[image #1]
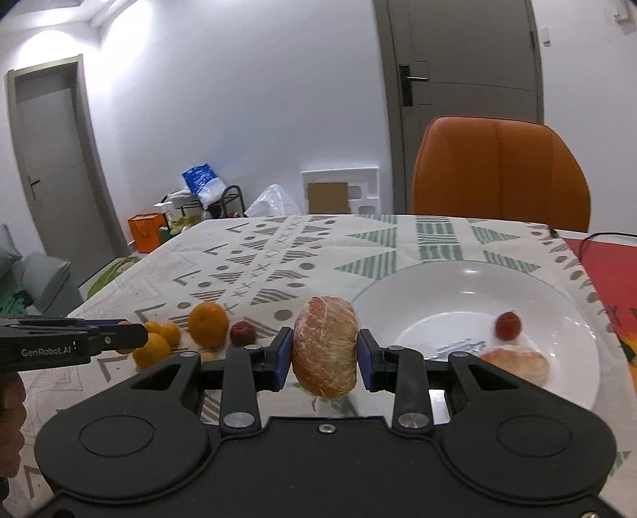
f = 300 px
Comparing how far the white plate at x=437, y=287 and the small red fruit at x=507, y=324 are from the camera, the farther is the white plate.
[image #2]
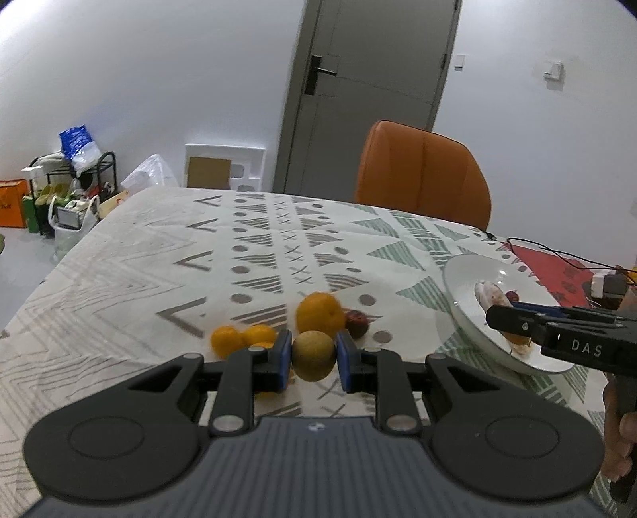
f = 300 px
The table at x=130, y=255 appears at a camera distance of one foot.
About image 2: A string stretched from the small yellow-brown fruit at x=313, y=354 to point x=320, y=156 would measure five feet.
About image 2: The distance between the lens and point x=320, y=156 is five feet.
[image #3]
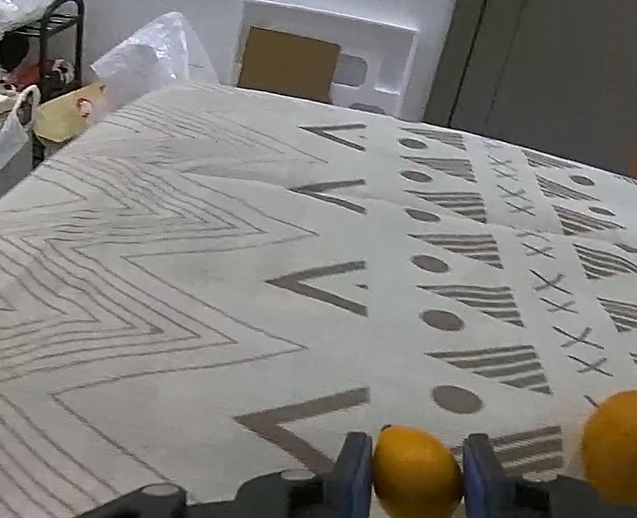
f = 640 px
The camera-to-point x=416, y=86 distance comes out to five feet.
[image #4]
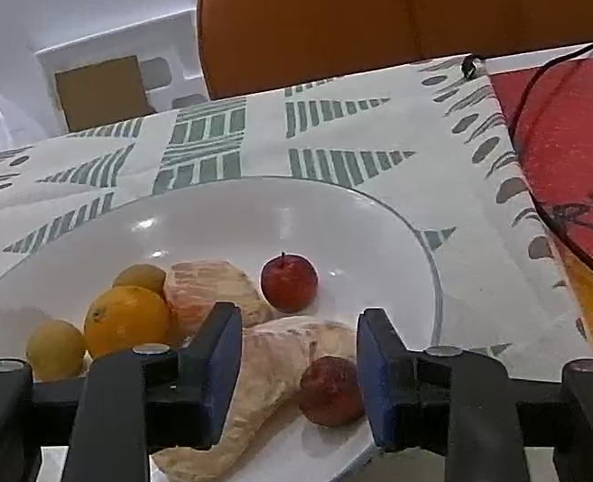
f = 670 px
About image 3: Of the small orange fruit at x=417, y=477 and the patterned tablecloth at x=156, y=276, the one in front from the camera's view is the small orange fruit.
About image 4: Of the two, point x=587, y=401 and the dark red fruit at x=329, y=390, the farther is the dark red fruit at x=329, y=390.
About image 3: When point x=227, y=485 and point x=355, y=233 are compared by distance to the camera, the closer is point x=227, y=485.
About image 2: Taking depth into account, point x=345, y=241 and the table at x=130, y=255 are one foot apart.
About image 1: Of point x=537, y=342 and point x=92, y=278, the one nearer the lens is point x=537, y=342.
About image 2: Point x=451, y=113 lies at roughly five feet from the camera.
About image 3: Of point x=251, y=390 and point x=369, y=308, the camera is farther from point x=369, y=308.
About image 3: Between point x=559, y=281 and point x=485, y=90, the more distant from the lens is point x=485, y=90.
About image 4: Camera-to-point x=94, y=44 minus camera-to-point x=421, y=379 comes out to five feet.
